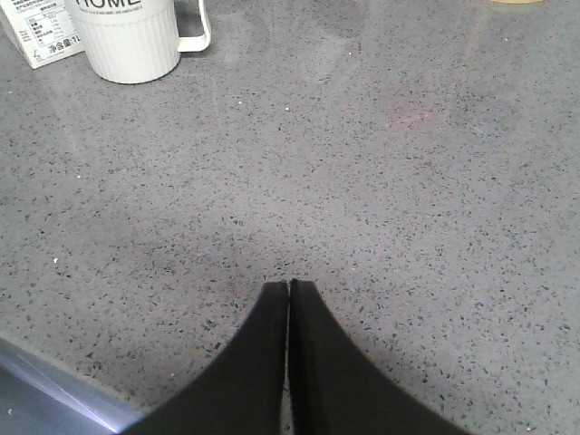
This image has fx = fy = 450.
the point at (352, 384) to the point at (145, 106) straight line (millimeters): 330
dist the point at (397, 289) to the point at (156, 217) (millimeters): 158
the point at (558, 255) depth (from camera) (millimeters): 280
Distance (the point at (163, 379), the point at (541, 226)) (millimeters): 249
